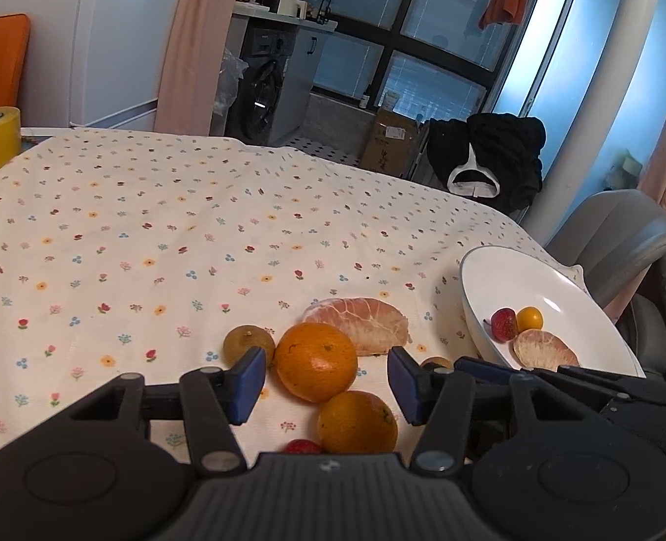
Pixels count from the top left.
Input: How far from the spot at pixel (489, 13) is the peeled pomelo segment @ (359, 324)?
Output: Approx. 218.6 cm.
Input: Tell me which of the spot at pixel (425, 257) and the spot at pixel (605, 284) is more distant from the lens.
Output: The spot at pixel (605, 284).
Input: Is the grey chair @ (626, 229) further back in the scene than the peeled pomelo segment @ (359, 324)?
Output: Yes.
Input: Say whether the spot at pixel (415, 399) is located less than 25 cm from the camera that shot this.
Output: Yes.
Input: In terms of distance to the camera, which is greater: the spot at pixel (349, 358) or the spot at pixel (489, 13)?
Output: The spot at pixel (489, 13).
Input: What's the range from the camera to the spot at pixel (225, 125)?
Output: Approx. 146.2 cm.
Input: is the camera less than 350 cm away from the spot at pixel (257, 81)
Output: Yes.
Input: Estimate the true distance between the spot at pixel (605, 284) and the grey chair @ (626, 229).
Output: Approx. 22.2 cm.
